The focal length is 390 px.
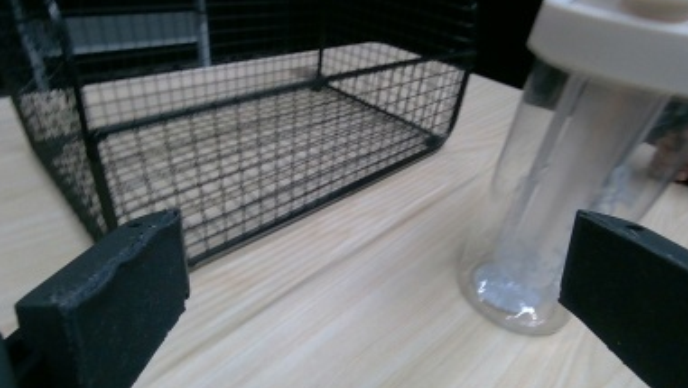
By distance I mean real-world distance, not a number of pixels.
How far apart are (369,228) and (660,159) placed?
0.177m

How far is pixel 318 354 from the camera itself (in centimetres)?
20.2

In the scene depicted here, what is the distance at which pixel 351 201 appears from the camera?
31.6 cm

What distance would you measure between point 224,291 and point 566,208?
0.185 metres

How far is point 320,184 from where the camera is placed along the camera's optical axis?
327mm

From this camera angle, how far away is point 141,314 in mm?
69

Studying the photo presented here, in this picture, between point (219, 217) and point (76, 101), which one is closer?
point (76, 101)

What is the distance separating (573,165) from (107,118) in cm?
40.4

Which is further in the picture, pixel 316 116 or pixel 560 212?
pixel 316 116

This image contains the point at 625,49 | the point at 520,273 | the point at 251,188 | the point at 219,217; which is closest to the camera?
the point at 625,49

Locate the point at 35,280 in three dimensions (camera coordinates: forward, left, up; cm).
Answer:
(21.9, 17.6, -4.9)

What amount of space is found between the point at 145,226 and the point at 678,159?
0.191 metres

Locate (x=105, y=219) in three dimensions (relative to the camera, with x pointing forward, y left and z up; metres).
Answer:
(0.181, 0.112, -0.012)

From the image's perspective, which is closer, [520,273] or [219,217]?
[520,273]

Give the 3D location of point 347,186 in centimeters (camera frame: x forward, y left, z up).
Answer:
(32.1, -0.3, 0.6)

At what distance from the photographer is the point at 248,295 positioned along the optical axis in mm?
228

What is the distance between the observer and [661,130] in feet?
0.485

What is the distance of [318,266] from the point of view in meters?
0.253

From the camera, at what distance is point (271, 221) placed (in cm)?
27.6

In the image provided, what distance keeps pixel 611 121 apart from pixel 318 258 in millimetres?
176

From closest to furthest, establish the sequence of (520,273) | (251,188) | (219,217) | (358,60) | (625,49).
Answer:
(625,49), (520,273), (219,217), (251,188), (358,60)

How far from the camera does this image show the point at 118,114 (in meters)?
0.395

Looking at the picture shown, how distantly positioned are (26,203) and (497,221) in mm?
313
